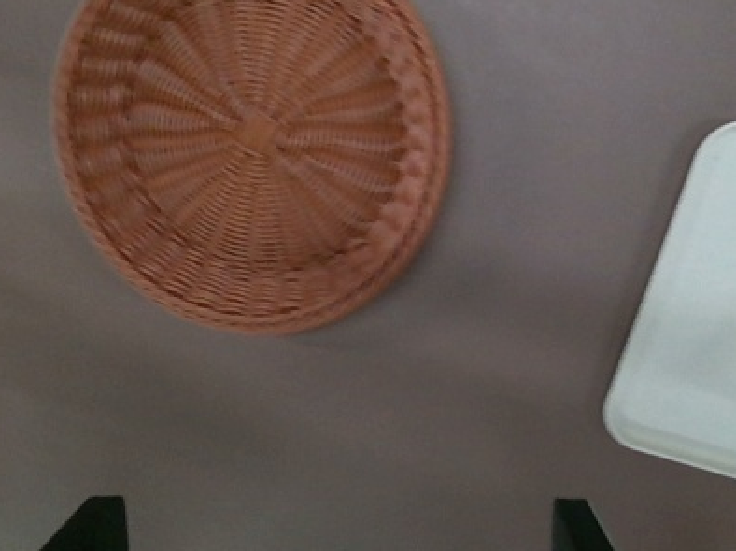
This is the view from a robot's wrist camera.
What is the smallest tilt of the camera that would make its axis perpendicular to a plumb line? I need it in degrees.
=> 74
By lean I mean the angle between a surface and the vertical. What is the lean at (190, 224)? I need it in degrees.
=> 87
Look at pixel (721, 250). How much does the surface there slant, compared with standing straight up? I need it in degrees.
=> 90
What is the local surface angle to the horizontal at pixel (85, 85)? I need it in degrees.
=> 57
